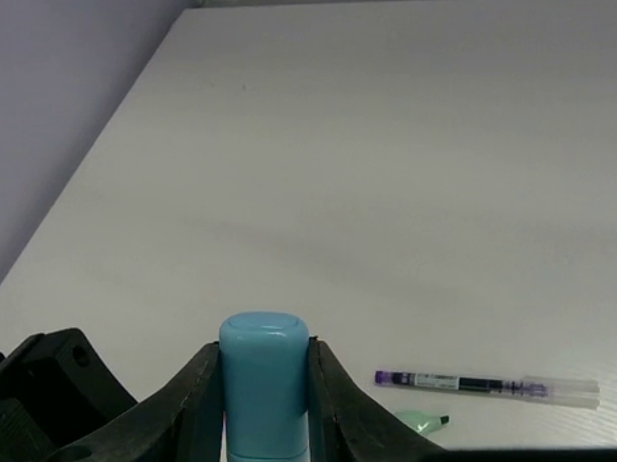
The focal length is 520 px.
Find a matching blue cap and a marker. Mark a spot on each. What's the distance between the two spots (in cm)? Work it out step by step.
Matching blue cap: pixel (263, 345), depth ~ 13.1 cm
Marker: pixel (580, 394), depth ~ 32.1 cm
Offset across the image ~ 19.6 cm
Depth offset = 32.1 - 13.1 = 19.0 cm
Straight-line distance = sqrt(offset across the image**2 + depth offset**2) = sqrt(19.6**2 + 19.0**2) = 27.3 cm
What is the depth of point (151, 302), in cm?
49.1
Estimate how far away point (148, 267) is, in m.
0.51
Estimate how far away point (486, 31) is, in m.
0.49
